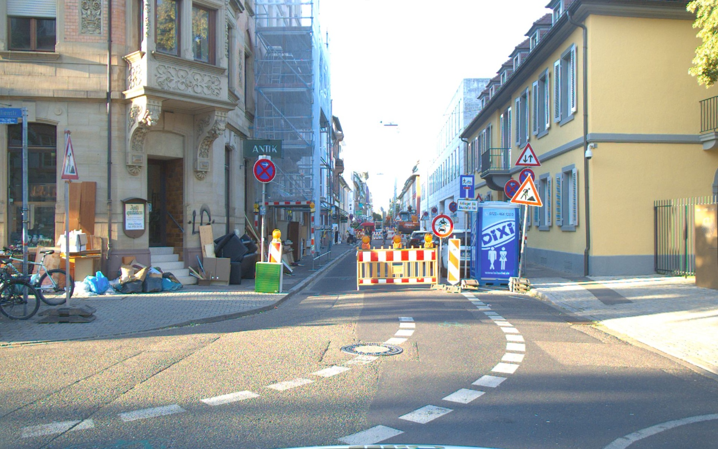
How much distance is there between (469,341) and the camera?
8333 millimetres

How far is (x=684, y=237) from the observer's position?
1866 centimetres

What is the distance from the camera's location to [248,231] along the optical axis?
21.3 metres

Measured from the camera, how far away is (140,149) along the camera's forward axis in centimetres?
1508

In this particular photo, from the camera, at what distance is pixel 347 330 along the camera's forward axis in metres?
9.03

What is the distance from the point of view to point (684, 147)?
61.4 ft

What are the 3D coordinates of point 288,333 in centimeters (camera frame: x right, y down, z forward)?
(-113, 161, 900)

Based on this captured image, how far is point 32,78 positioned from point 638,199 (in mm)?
17073

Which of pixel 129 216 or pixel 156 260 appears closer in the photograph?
pixel 129 216

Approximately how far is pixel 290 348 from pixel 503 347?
279cm

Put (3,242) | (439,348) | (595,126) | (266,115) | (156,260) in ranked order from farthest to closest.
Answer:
(266,115), (595,126), (156,260), (3,242), (439,348)

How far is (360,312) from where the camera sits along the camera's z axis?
11.2m

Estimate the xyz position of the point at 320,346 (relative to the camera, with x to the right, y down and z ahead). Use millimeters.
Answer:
(-583, 1587, 7995)

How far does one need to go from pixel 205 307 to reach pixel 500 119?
80.1ft

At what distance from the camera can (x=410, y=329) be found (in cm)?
923

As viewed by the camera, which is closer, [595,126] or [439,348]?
[439,348]

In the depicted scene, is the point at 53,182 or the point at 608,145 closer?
the point at 53,182

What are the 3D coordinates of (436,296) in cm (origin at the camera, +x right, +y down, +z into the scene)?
(162, 165, 1372)

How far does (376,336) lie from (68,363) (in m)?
3.96

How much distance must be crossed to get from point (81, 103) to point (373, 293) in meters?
8.39

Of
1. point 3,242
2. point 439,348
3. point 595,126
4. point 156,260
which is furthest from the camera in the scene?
point 595,126

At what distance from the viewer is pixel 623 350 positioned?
7958mm

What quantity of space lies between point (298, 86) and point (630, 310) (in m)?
14.5
